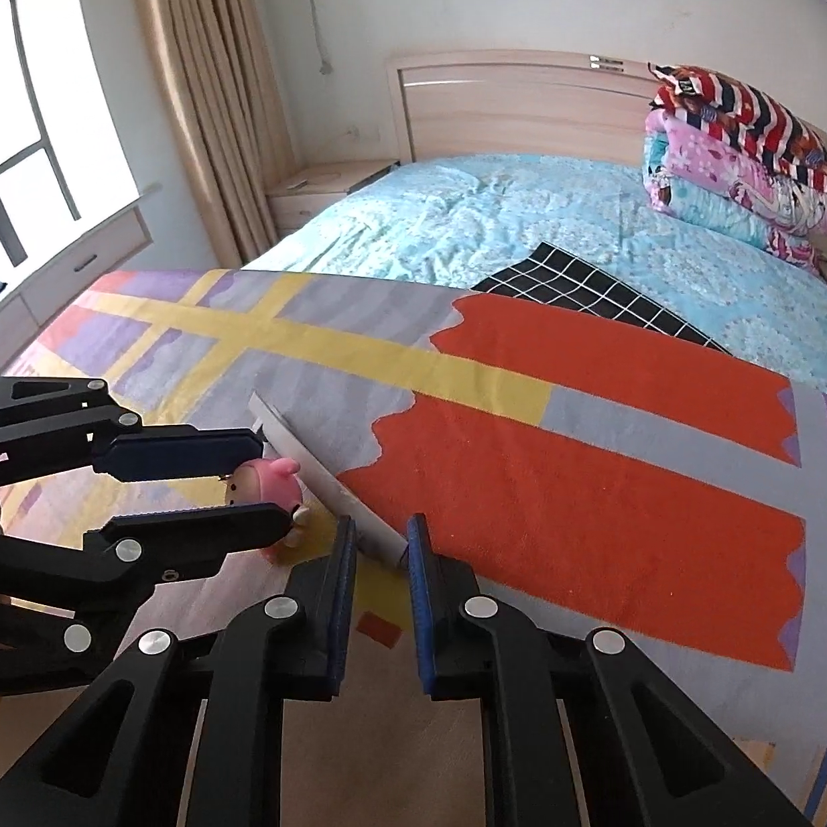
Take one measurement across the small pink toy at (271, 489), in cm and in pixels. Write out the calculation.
True size ≈ 2.5 cm
Endpoints: (239, 467), (309, 516)
Size in pixels = √((309 − 239)² + (516 − 467)²) = 85 px
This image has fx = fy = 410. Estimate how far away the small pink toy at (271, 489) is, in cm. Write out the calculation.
Distance = focal length × true size ÷ size in pixels = 410 × 2.5 ÷ 85 = 12.1 cm
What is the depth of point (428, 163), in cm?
116.8
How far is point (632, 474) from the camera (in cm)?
11.0
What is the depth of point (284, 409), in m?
0.16
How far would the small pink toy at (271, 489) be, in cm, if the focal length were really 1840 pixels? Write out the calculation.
Distance = focal length × true size ÷ size in pixels = 1840 × 2.5 ÷ 85 = 54.1 cm
